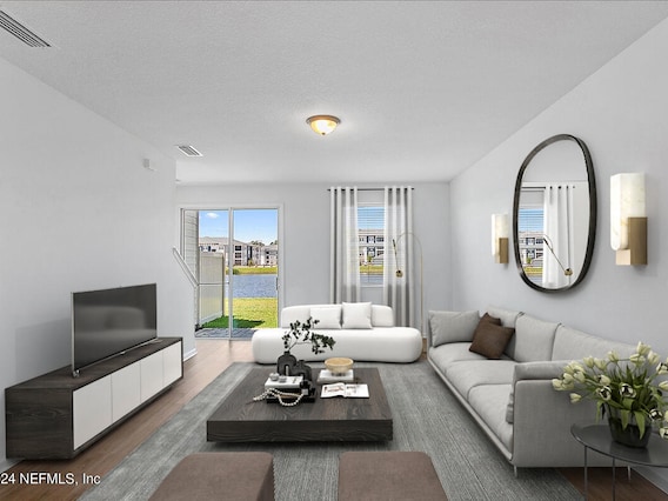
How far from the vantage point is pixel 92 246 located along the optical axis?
3894 millimetres

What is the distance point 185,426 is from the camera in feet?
11.6

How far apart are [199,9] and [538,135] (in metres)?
3.16

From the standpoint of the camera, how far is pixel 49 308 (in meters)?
3.38

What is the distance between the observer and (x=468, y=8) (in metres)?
2.28

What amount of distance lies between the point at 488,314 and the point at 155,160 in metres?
4.34

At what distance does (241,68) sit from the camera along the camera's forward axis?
3024 millimetres

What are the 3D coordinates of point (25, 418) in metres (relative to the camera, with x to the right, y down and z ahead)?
(-2.08, 1.13, 2.91)

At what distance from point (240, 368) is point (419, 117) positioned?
3689 millimetres

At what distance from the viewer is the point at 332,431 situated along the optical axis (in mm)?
3051

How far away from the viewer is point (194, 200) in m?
7.57

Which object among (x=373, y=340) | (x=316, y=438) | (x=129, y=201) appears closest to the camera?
(x=316, y=438)

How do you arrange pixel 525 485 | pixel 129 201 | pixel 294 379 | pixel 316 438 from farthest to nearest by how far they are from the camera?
1. pixel 129 201
2. pixel 294 379
3. pixel 316 438
4. pixel 525 485

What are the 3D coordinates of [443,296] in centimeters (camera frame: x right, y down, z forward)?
(193, 81, 729)

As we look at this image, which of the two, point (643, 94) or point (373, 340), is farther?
point (373, 340)

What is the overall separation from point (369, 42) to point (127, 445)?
132 inches

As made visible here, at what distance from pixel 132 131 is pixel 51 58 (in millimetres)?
1598

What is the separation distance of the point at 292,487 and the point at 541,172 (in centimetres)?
337

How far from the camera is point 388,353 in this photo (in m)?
5.55

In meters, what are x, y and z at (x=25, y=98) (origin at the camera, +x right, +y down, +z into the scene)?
(-2.25, -1.11, 3.15)

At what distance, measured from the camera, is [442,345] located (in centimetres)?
493

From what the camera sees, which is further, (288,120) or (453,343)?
(453,343)

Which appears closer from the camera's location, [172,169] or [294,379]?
[294,379]
